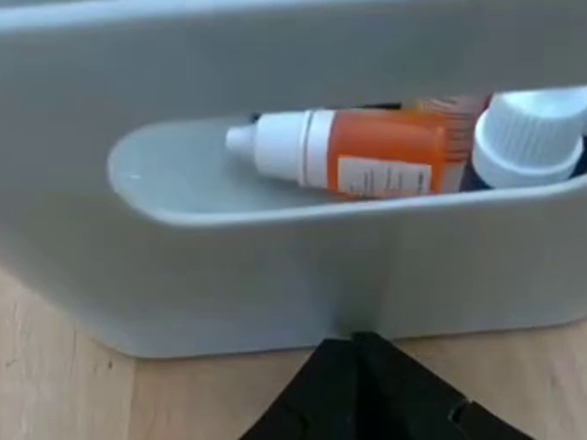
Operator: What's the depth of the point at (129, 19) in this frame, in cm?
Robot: 4.7 centimetres.
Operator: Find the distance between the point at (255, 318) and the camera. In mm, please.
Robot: 100 millimetres.
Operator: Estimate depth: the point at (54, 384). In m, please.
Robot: 0.113 metres.
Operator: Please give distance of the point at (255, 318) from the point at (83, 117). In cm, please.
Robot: 5.4 centimetres.
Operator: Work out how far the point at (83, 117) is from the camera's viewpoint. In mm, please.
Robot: 56 millimetres.
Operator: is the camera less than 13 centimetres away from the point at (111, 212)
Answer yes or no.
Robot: Yes.
